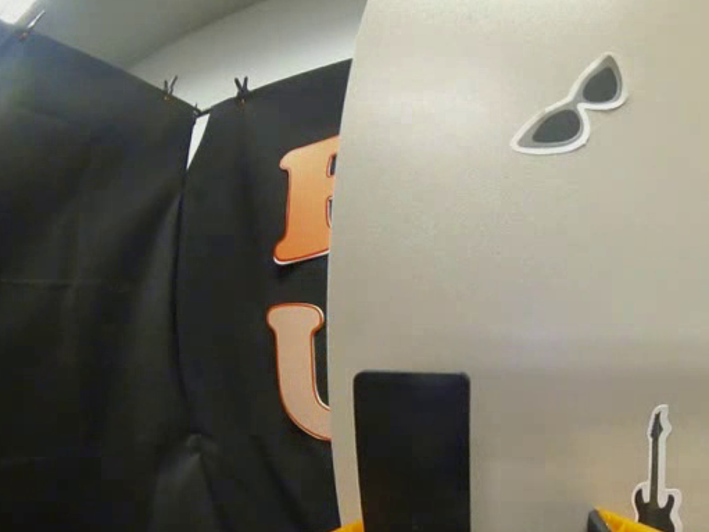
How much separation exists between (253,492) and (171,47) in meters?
1.945

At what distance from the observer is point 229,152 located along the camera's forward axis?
1106mm

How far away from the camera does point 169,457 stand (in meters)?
0.844

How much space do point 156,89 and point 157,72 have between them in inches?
31.10

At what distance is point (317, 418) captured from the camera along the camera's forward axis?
2.703 feet

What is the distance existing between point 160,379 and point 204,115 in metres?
0.790

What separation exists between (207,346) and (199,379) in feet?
0.277

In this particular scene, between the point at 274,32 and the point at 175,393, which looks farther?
the point at 274,32

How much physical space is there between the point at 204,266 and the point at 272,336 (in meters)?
0.266

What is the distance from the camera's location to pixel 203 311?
98.4 centimetres

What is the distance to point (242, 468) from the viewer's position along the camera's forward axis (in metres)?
0.871

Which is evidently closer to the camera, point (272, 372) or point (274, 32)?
point (272, 372)

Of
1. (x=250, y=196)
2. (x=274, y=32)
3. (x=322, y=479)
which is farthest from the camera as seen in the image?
(x=274, y=32)

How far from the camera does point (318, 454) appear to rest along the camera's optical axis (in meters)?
0.810

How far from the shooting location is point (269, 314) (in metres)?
0.925

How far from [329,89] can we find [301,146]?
7.38 inches

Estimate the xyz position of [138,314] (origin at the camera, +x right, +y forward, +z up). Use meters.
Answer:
(-0.477, 0.907, -0.097)

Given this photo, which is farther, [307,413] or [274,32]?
[274,32]

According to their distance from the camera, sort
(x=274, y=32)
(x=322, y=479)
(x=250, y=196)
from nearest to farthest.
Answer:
(x=322, y=479) < (x=250, y=196) < (x=274, y=32)

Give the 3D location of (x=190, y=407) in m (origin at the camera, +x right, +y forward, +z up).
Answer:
(-0.380, 0.922, -0.331)

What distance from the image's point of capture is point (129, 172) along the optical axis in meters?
0.959

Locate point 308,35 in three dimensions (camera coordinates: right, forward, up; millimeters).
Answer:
(-199, 1253, 817)

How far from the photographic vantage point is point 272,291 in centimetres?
93.7
